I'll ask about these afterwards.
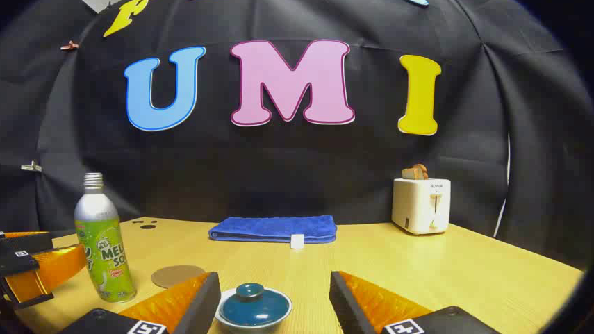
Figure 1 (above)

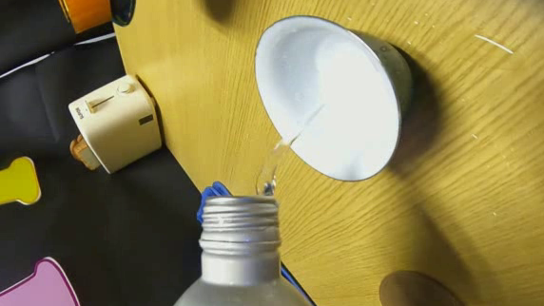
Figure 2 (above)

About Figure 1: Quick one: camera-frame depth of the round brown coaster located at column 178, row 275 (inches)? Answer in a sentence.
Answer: The distance between the lens and the round brown coaster located at column 178, row 275 is 12.3 in.
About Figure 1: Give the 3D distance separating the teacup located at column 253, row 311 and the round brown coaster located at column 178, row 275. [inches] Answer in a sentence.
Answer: From the teacup located at column 253, row 311 to the round brown coaster located at column 178, row 275 it is 9.9 in.
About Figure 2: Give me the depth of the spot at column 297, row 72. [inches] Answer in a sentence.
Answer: The camera depth at the spot at column 297, row 72 is 6.7 in.
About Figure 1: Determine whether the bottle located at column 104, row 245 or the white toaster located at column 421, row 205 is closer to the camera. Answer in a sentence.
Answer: When the bottle located at column 104, row 245 and the white toaster located at column 421, row 205 are compared by distance to the camera, the closer is the bottle.
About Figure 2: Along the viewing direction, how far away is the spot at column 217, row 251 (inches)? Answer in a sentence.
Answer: Seen from the camera, the spot at column 217, row 251 lies at a depth of 3.6 in.
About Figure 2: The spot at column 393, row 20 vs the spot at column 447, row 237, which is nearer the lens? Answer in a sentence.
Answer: The spot at column 393, row 20 and the spot at column 447, row 237 differ in depth, and the closer of them is the spot at column 393, row 20.
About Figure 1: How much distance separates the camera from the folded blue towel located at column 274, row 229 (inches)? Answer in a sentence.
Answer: In camera coordinates, the folded blue towel located at column 274, row 229 has a depth of 24.5 in.
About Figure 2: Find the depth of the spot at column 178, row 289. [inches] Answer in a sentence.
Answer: The camera is separated from the spot at column 178, row 289 by 19.6 in.
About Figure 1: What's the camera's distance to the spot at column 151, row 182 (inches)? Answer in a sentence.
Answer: The photo places the spot at column 151, row 182 at a depth of 27.9 in.
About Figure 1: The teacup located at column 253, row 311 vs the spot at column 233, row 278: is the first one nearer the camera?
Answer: Yes
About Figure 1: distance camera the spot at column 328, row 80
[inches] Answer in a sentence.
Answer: The z-distance from the camera to the spot at column 328, row 80 is 25.5 in.
